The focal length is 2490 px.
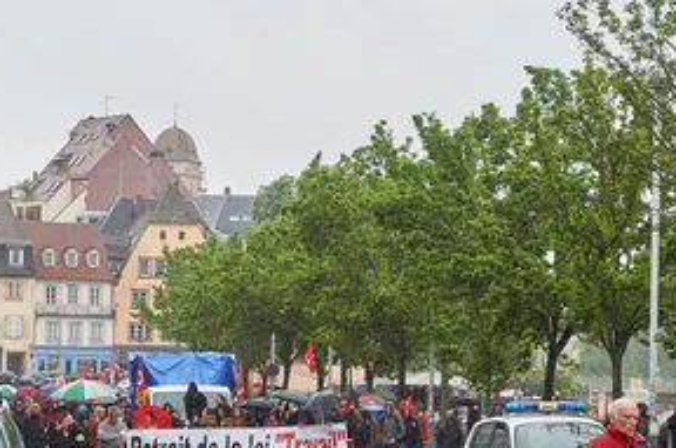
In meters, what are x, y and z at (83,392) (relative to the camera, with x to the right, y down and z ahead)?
(-7.47, 4.96, 72.81)

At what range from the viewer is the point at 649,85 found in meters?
45.2

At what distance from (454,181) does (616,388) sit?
1632 cm

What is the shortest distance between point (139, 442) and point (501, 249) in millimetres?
10470

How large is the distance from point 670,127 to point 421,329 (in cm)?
2819

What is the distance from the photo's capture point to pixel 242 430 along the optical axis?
52.4 m

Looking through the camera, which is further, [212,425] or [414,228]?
[414,228]

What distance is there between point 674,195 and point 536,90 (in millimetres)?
16011

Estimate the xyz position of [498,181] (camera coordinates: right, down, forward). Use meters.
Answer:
(3.92, -1.03, 60.90)

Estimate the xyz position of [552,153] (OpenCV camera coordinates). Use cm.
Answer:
(487, -160, 5672)

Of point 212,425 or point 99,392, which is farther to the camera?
point 99,392

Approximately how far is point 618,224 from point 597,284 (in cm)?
148

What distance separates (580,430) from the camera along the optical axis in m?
33.5

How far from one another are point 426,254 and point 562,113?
38.2ft

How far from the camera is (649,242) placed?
55.1m

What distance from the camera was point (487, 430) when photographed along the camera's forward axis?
115 feet

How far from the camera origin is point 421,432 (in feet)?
191

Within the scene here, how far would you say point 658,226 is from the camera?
5025 cm

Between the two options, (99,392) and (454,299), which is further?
(99,392)

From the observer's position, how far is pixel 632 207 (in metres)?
54.9

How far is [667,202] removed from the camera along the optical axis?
160ft
